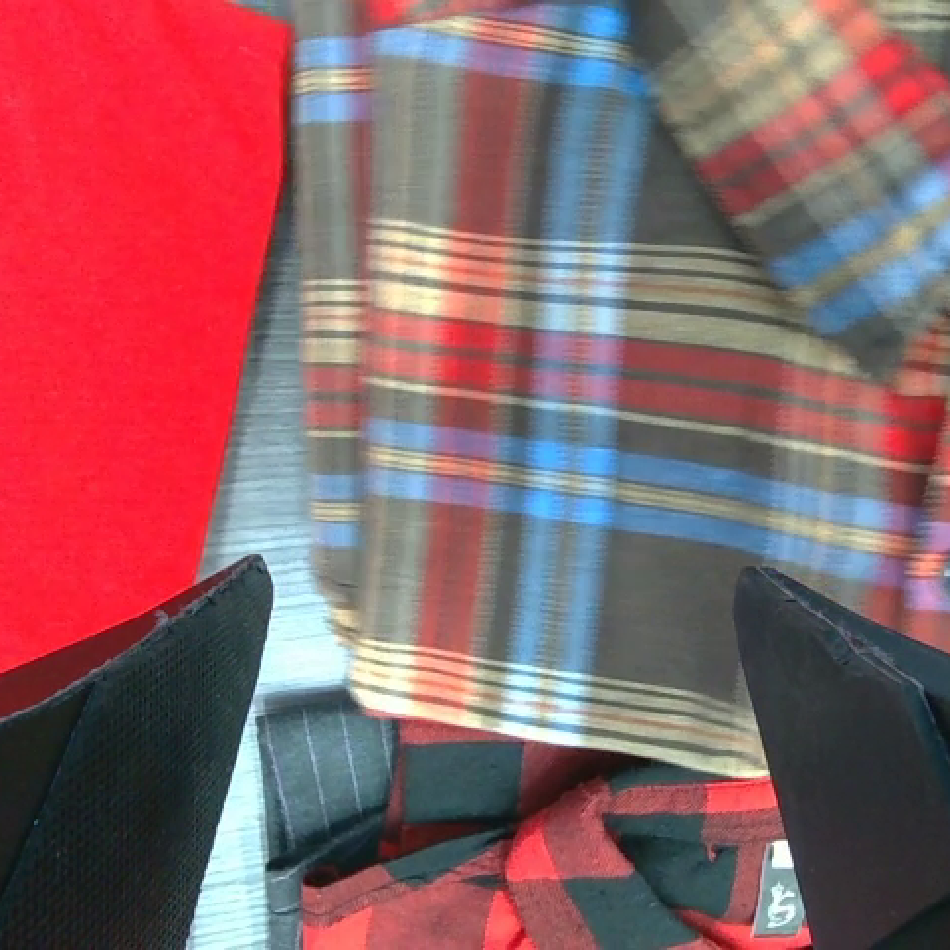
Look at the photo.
If you covered the half of the photo that does show the part of the plain red cloth at (86,147), which half would stay visible, right or left? Format: JSON
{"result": "right"}
Which way should the wrist camera pan, right or left, to push the plain red cloth at (86,147) out of the image soonest? Format: JSON
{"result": "right"}
